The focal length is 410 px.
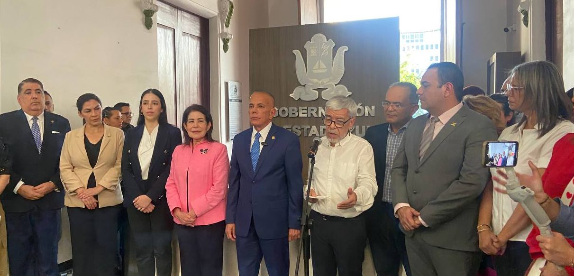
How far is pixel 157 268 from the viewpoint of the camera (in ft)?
8.66

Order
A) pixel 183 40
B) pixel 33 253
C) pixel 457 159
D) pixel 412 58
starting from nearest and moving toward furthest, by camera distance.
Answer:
pixel 457 159
pixel 33 253
pixel 183 40
pixel 412 58

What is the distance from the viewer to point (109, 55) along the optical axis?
3896mm

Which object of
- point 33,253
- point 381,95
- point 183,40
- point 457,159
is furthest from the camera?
point 183,40

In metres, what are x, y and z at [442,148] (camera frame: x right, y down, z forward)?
(0.73, 0.05, 1.90)

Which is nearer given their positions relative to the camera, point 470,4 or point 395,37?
point 395,37

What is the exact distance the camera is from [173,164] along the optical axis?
8.50 ft

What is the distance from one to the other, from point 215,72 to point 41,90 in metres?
3.02

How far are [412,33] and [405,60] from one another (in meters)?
0.45

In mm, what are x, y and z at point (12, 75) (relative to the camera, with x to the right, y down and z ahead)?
(-2005, -455, 2973)

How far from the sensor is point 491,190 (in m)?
1.87

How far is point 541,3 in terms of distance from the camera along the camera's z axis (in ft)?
13.8

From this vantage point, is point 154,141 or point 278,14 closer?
point 154,141

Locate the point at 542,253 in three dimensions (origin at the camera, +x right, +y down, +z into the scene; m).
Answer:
(0.88, 0.40, 1.41)

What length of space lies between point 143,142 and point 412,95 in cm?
179

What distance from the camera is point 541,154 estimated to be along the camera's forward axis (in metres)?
1.66

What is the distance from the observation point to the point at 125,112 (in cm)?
377

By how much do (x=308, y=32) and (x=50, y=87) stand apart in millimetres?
2674

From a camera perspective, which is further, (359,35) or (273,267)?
(359,35)

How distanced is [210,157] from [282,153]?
0.47 meters

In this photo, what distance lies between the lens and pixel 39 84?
2.98 metres

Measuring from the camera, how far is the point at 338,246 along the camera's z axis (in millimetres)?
2174

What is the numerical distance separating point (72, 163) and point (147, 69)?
72.1 inches
